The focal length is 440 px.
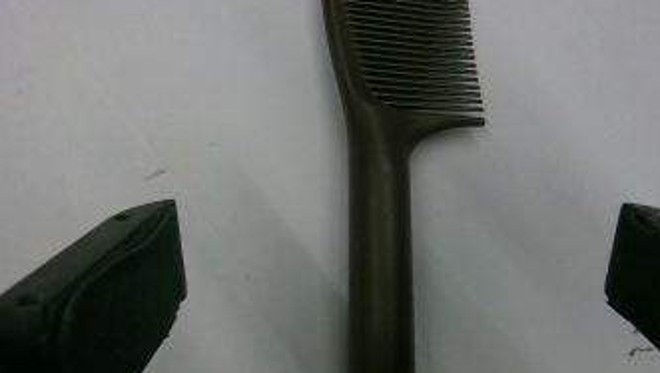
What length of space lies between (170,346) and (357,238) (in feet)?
0.207

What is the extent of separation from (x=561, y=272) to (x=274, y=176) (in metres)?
0.099

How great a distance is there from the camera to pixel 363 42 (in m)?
0.136

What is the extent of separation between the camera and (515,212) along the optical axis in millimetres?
140

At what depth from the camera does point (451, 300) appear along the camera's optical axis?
0.441ft

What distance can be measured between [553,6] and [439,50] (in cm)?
5.0

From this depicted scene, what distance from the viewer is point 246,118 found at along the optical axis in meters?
0.140

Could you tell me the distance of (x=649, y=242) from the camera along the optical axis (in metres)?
0.076

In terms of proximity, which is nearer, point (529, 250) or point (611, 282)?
point (611, 282)

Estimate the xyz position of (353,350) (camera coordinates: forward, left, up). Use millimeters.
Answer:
(120, -7, -45)

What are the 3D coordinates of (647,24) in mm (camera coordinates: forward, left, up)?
(153, -118, 60)

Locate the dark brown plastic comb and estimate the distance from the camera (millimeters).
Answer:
(379, 250), 121 millimeters

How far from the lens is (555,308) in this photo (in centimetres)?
13.6

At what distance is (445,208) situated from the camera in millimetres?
139

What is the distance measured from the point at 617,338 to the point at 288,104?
5.19 inches

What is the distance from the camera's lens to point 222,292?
0.131 m
